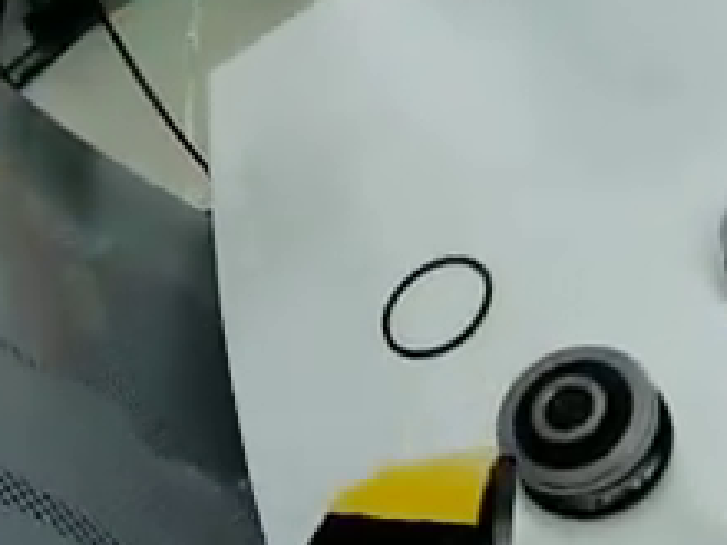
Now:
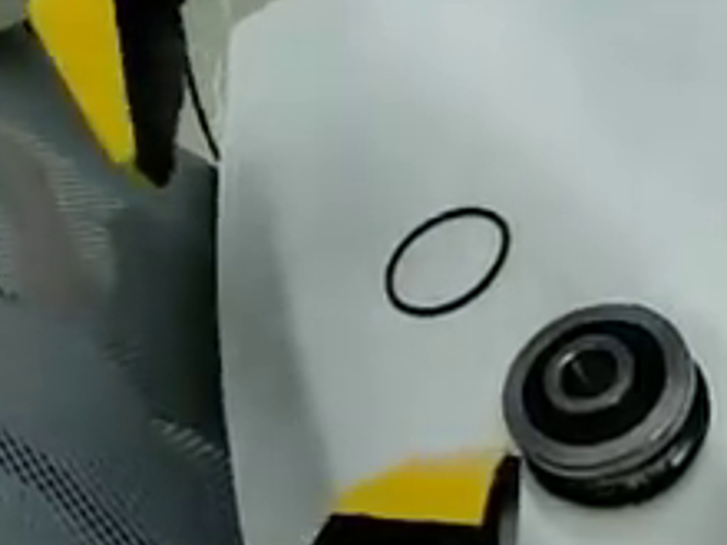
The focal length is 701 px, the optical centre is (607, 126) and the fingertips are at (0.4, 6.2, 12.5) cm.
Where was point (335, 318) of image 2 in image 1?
[337, 361]
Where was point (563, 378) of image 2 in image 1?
[546, 412]
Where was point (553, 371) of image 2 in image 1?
[538, 406]
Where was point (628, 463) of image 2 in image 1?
[606, 481]
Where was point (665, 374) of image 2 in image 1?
[633, 405]
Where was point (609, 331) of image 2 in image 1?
[584, 371]
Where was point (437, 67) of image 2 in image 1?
[414, 116]
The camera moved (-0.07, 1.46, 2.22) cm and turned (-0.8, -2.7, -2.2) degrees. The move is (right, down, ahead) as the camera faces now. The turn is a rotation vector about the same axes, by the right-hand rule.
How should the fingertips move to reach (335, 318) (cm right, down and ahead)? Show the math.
Match in image 1: (337, 361)
Lens distortion: too large to triangulate
Depth ~ 20.3 cm
Right of the camera ~ -8.6 cm
Down from the camera ~ 6.0 cm
Offset = (right, down, depth) - fingertips = (-8.6, 6.0, 20.3) - (0.4, 6.2, 12.5) = (-9.0, -0.2, 7.8) cm
Would the fingertips close on that exact spot? no
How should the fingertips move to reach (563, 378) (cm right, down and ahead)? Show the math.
Match in image 1: (546, 412)
Lens distortion: too large to triangulate
Depth ~ 13.7 cm
Right of the camera ~ -0.9 cm
Down from the camera ~ 5.2 cm
Offset = (right, down, depth) - fingertips = (-0.9, 5.2, 13.7) - (0.4, 6.2, 12.5) = (-1.3, -1.0, 1.2) cm
Would the fingertips close on that exact spot? maybe
